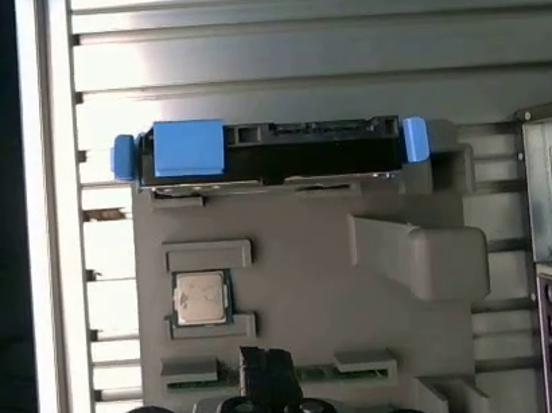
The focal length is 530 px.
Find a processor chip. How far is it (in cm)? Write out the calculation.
Pixel: (201, 296)
Edge pixels: (174, 297), (226, 297)
Apparent span = 226 - 174 = 52 px
True span ≈ 3.3 cm
Depth = focal length · true span / apparent span = 530 · 3.3 / 52 = 33.6 cm
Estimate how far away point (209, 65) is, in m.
0.362
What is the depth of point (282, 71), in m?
0.362
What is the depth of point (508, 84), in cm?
36.3
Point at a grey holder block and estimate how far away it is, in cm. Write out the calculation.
Pixel: (439, 263)
Edge pixels: (413, 295), (420, 228)
Apparent span = √((420 - 413)² + (295 - 228)²) = 67 px
True span ≈ 2.8 cm
Depth = focal length · true span / apparent span = 530 · 2.8 / 67 = 22.1 cm
